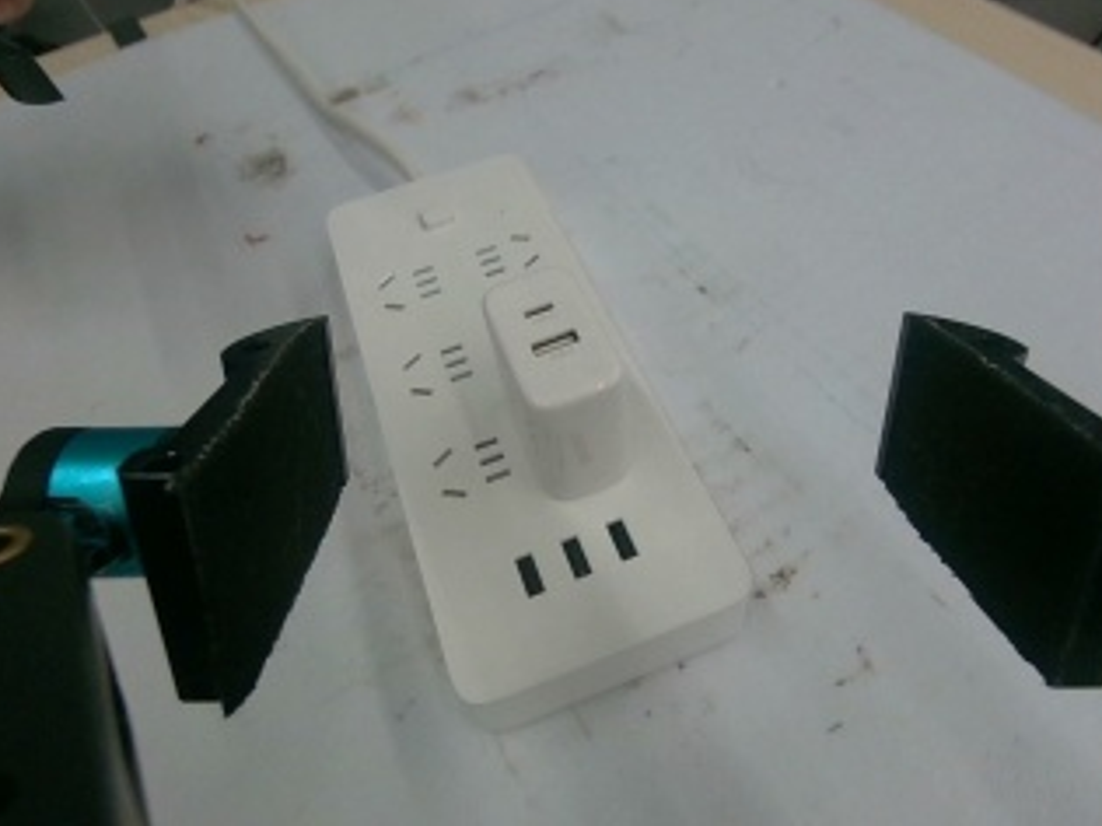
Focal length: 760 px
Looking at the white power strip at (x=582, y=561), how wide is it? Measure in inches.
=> The span of the white power strip at (x=582, y=561) from edge to edge is 3.3 inches.
